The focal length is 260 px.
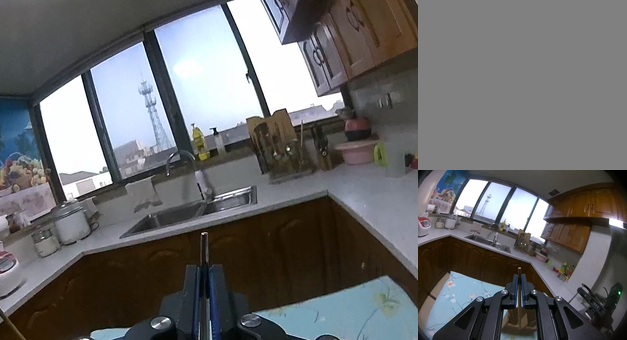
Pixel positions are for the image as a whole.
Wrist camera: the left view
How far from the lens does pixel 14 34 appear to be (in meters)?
1.14

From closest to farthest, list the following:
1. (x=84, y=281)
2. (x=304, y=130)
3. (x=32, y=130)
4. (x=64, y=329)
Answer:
1. (x=64, y=329)
2. (x=84, y=281)
3. (x=304, y=130)
4. (x=32, y=130)

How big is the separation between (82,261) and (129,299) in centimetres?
37.7

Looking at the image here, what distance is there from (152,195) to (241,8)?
165.9cm

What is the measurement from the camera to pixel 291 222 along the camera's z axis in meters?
1.16

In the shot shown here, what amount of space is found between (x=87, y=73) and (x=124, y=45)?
1.400ft

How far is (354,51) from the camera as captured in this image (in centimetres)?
89.2

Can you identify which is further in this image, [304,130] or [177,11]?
[177,11]

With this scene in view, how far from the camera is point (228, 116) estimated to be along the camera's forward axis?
1888mm

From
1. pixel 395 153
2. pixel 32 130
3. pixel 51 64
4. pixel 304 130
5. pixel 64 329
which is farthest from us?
pixel 32 130

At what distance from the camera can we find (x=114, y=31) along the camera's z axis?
5.781 ft

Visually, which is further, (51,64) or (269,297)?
(51,64)

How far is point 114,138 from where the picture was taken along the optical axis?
6.778 feet

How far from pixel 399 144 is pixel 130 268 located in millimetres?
1536

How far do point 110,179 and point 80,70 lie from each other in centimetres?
106.1

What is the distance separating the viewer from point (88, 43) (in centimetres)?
176.5

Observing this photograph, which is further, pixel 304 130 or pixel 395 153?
pixel 304 130

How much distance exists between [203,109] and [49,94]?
60.04 inches

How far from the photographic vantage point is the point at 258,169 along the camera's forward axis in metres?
1.70

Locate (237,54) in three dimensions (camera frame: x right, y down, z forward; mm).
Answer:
(226, -907, 1833)

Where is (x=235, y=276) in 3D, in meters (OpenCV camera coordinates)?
(0.141, 0.543, 1.234)

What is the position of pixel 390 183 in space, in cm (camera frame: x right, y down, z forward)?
(75.7, 2.8, 86.8)

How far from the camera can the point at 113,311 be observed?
139.6 cm
